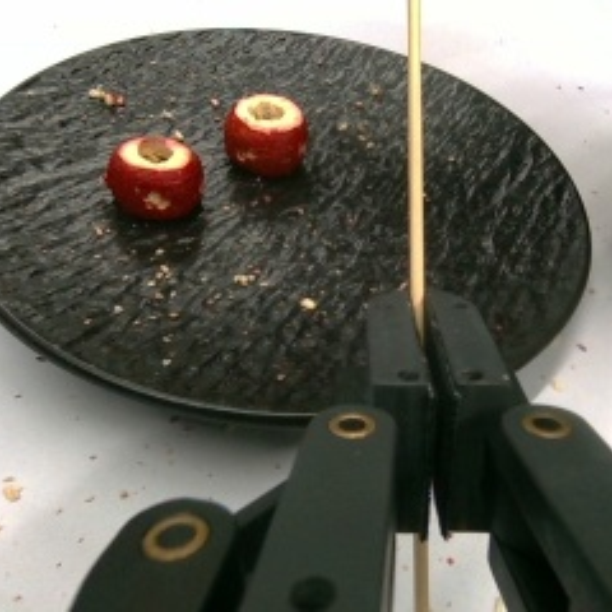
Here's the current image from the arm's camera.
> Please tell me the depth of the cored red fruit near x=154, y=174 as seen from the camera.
About 169 millimetres from the camera.
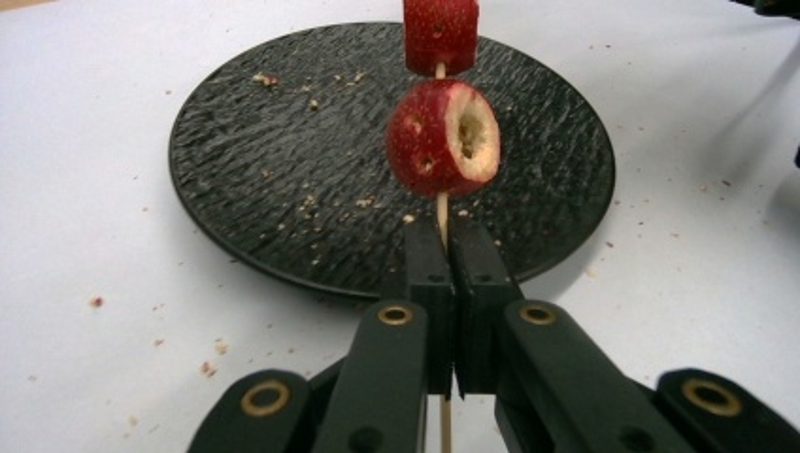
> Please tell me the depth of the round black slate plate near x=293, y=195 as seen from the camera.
About 177 millimetres from the camera.
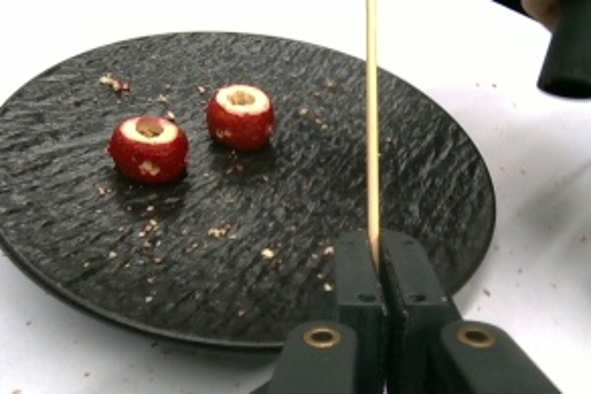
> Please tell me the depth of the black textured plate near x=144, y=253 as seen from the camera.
About 149 millimetres from the camera.
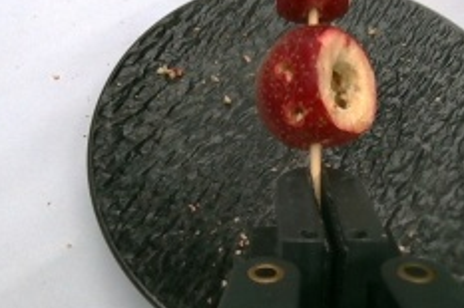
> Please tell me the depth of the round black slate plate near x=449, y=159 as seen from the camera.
About 207 millimetres from the camera.
